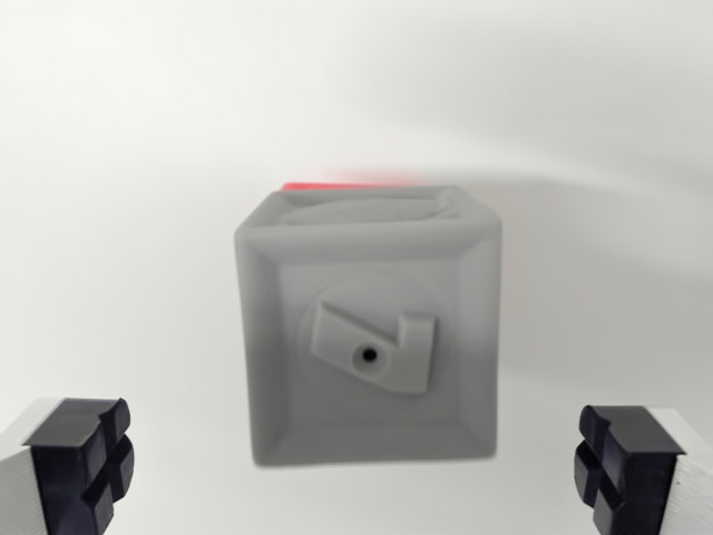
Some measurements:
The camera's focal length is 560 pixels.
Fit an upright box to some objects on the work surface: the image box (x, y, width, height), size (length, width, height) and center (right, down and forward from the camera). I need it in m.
- gray rubber cube: [235, 187, 266, 278]; [0.067, 0.056, 0.108]; [0.010, 0.002, 0.171] m

